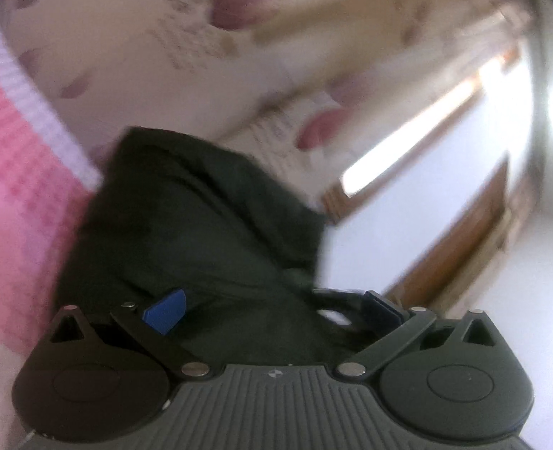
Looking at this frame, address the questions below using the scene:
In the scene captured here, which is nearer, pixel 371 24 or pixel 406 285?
pixel 371 24

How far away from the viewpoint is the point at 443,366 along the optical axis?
55mm

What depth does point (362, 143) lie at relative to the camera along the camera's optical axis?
0.59 meters

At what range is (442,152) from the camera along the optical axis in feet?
2.64

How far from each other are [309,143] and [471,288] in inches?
47.82

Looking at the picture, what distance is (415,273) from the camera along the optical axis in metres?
1.00

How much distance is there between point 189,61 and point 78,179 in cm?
26.0

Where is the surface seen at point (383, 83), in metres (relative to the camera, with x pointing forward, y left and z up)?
(0.510, -0.235, 0.315)

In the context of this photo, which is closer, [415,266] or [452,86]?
[452,86]

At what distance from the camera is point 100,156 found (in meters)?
0.41

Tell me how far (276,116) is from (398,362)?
479 mm

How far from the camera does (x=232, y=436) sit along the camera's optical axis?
1.55 inches

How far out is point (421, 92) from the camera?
573 mm

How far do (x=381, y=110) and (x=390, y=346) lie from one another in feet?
1.99

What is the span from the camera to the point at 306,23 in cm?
39.4

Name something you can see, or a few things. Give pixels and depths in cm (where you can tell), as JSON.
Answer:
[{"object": "leaf-print curtain", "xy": [171, 61], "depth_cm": 36.3}, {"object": "jacket", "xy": [192, 226]}, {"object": "window", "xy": [414, 143]}]

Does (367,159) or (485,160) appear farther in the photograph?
(485,160)

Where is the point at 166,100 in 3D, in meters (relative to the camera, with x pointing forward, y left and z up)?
(0.404, 0.189, 0.216)
